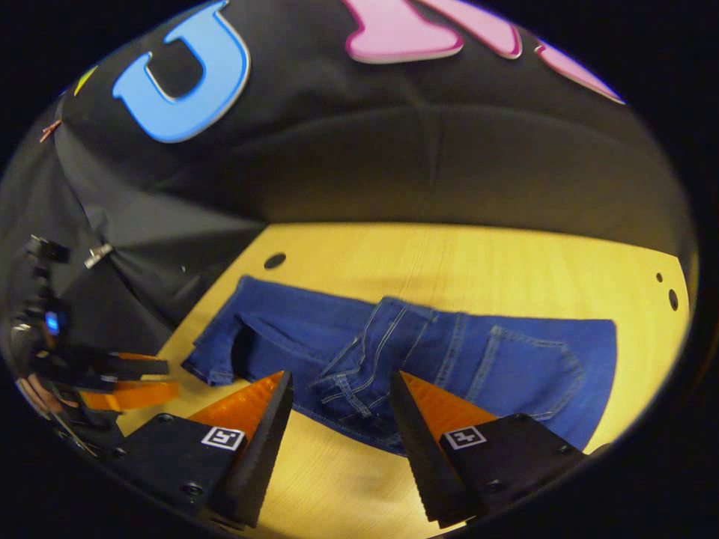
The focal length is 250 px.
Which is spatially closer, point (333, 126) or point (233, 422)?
point (233, 422)

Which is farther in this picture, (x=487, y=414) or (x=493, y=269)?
(x=493, y=269)

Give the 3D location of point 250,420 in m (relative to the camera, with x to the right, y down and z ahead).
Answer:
(-0.048, 0.079, 0.080)

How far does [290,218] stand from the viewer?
1.633ft

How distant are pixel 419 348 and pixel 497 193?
30.0 centimetres

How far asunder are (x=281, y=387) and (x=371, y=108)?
0.353m

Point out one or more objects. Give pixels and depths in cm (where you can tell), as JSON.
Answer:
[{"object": "back pocket", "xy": [532, 373]}, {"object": "waist", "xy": [378, 337], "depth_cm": 30.7}]

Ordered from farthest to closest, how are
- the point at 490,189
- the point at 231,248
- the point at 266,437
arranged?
1. the point at 231,248
2. the point at 490,189
3. the point at 266,437

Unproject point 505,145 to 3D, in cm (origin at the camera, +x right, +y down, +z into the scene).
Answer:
(21.0, -19.6, 24.7)

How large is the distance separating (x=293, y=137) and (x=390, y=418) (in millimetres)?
453

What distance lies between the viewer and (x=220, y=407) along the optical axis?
0.281 feet

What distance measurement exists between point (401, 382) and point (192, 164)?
52.4cm

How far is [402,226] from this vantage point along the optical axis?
18.79 inches

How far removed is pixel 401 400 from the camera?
0.114 meters

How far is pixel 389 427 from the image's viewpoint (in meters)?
0.215

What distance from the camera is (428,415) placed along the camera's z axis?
92mm

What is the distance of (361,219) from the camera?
1.557ft

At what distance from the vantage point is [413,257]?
1.361 ft
